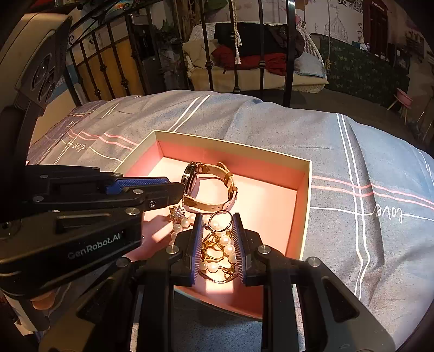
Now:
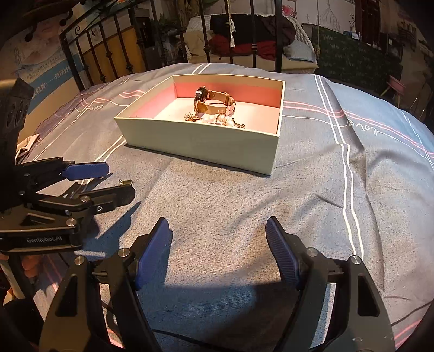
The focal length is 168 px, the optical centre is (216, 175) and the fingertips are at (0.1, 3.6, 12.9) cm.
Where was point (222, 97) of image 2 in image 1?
[220, 173]
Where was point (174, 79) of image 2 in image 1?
[157, 136]
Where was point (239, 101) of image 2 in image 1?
[242, 176]
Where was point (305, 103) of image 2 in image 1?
[328, 175]
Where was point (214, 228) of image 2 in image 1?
out of view
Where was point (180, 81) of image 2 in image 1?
[165, 139]
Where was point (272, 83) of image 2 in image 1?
[293, 163]
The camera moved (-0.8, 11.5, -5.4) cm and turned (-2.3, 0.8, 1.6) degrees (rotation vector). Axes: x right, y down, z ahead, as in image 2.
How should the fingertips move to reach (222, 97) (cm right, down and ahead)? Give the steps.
Match in image 1: (220, 173)
Lens distortion: too large to triangulate
Depth by eye ≈ 24.8 cm
Right of the camera ≈ 1.0 cm
Down from the camera ≈ -12.4 cm
Offset = (right, down, depth) − fingertips = (1.0, -12.4, 24.8) − (0.1, 3.6, 12.9) = (0.9, -16.0, 11.9) cm
Is that point where the fingertips would close? no
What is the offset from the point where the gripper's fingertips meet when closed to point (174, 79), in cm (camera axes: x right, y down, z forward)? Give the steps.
Match in image 1: (157, 136)
Lens distortion: too large to triangulate
Depth by eye ≈ 26.3 cm
Right of the camera ≈ -7.7 cm
Down from the camera ≈ -17.5 cm
Offset = (right, down, depth) − fingertips = (-7.7, -17.5, 26.3) − (0.1, 3.6, 12.9) = (-7.8, -21.1, 13.4) cm
Is that point where the fingertips would close? no
